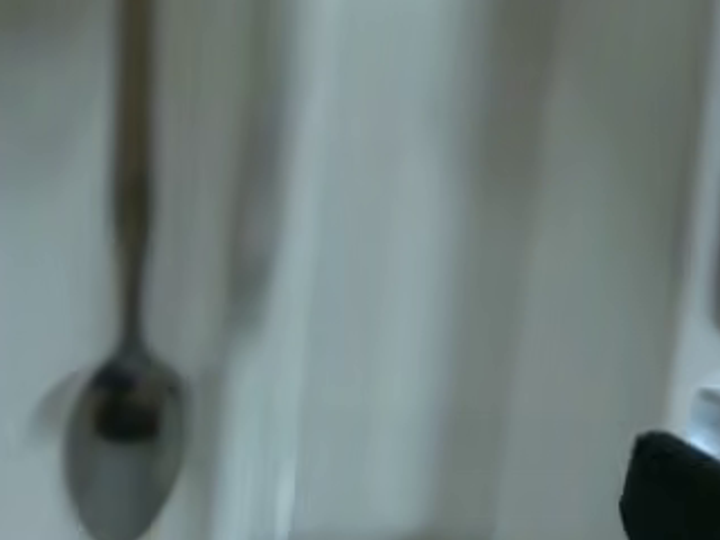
[request] Quick one: depth of the spot at pixel x=493, y=262 (millimetres)? Just the number.
[reply] 182
[request] Pick the farther one: the spot at pixel x=696, y=307 or the spot at pixel x=394, y=248.
[reply] spot at pixel x=394, y=248
[request] what depth is the spot at pixel x=482, y=390 at
Report lengths in millimetres. Just the number.
[reply] 185
[request] please estimate depth for the spot at pixel x=340, y=525
Report lengths in millimetres. Just the number.
[reply] 186
[request] How much distance separates the camera from the spot at pixel x=158, y=410 (millimetres)? Just the number.
[reply] 171
[request] depth of the spot at pixel x=430, y=475
Report lengths in millimetres. Just the number.
[reply] 188
[request] Tell me how far it is between the spot at pixel x=696, y=307 and the spot at pixel x=430, y=475. Report lengths in millimetres. Just the number.
[reply] 77
